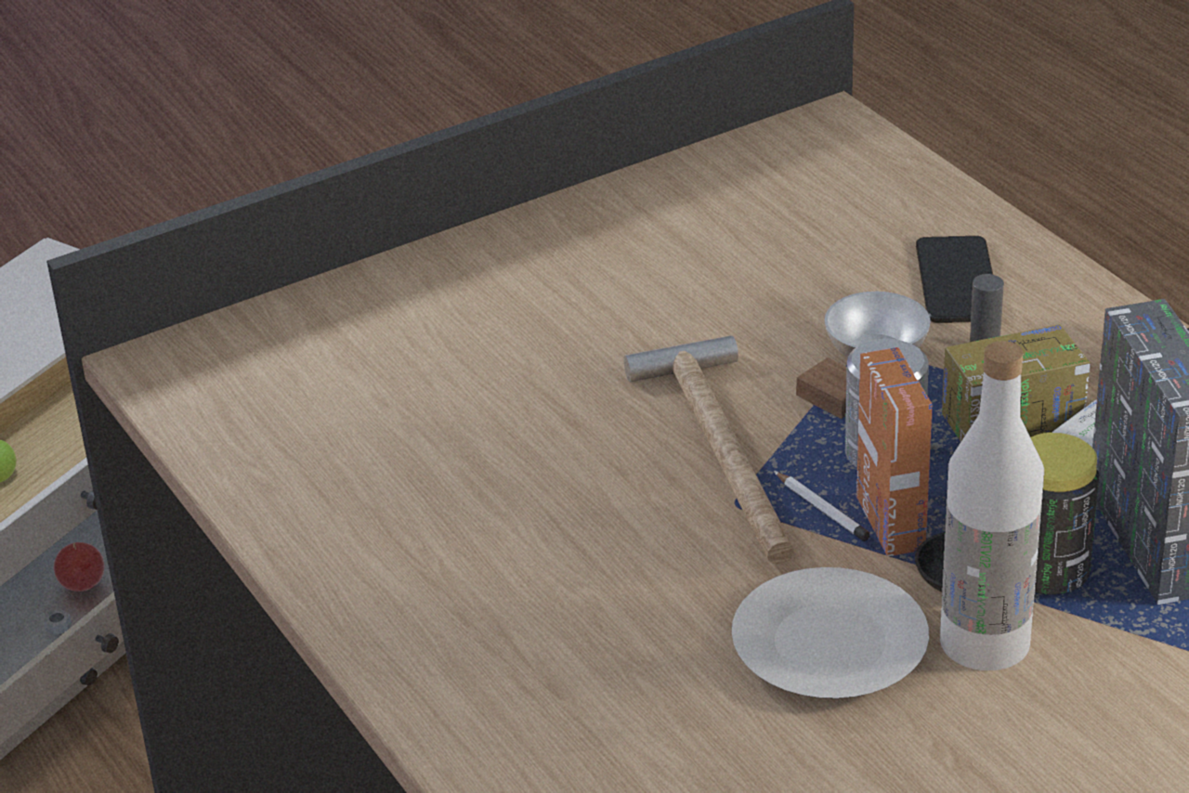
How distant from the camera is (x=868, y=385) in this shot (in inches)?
86.82

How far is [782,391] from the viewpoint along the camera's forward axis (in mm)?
2448

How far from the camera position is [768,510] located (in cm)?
226.0

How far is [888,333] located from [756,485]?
29.9 centimetres

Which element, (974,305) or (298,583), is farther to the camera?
(974,305)

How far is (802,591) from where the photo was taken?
218.9cm

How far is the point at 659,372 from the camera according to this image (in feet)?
8.083

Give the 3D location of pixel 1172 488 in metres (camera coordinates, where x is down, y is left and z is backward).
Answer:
(0.077, -0.482, -2.095)

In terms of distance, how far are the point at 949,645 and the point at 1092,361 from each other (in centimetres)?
46.3

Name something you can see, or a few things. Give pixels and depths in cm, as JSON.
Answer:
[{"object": "bottle", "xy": [992, 526], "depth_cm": 202.1}, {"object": "plate", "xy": [829, 632], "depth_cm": 215.3}]

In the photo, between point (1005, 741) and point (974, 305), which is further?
point (974, 305)

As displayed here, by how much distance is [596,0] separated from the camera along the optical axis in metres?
5.198

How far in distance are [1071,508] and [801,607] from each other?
24.8 centimetres

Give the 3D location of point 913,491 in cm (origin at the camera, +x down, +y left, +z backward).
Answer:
(8.3, -28.0, -220.0)

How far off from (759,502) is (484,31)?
2.987m

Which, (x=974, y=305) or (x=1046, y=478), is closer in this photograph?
(x=1046, y=478)

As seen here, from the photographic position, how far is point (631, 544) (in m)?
2.267

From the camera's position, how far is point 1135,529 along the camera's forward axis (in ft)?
7.196
